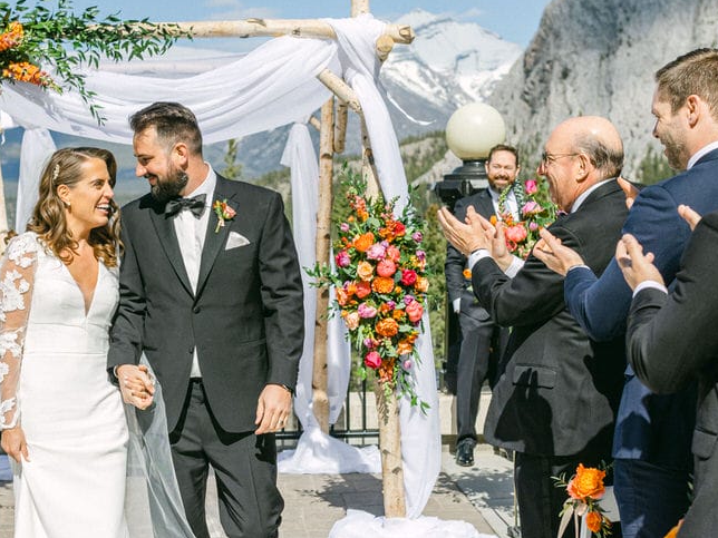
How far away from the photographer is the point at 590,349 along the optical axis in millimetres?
4727

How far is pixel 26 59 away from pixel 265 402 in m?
3.18

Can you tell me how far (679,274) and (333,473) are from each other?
6.68 metres

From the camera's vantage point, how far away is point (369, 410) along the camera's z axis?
38.4ft

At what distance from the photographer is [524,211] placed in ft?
23.4

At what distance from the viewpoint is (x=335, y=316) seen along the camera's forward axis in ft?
30.9

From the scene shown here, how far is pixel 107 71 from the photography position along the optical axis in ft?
26.0

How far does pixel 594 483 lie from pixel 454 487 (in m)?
4.64

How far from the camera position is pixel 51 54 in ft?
23.3

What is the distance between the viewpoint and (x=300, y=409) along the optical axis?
375 inches

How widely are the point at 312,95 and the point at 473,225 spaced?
425cm

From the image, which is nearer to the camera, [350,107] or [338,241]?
[338,241]

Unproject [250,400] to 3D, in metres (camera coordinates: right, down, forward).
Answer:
(-0.43, 0.52, 4.89)

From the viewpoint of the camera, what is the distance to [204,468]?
4.98m

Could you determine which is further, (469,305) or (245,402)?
(469,305)

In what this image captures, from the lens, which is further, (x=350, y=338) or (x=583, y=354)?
(x=350, y=338)

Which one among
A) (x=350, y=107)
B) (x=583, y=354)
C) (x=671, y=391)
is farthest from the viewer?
(x=350, y=107)

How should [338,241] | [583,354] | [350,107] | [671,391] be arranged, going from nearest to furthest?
1. [671,391]
2. [583,354]
3. [338,241]
4. [350,107]

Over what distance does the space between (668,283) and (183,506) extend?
2189 mm

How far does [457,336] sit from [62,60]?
4.40m

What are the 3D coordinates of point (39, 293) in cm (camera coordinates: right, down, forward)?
(-123, 9, 469)

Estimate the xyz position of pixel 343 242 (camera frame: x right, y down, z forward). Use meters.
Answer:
(-0.09, -0.15, 7.17)

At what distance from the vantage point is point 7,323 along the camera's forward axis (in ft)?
15.4
